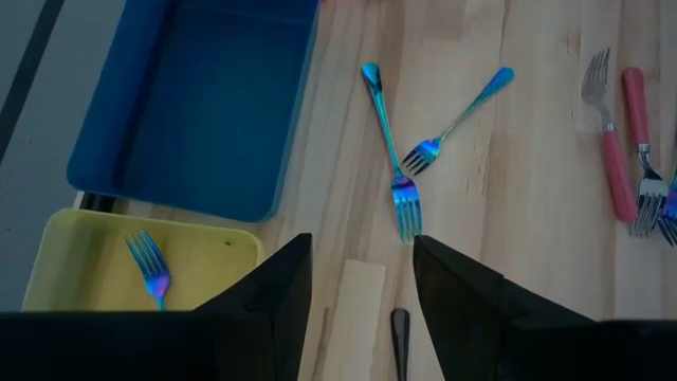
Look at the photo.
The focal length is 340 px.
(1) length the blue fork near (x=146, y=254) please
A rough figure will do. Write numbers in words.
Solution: Sixty-eight millimetres
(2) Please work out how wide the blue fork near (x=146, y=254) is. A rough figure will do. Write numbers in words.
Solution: Twenty-three millimetres
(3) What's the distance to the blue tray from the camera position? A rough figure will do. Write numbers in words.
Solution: Three hundred sixty-nine millimetres
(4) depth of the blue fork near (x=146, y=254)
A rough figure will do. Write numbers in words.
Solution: Three hundred forty-one millimetres
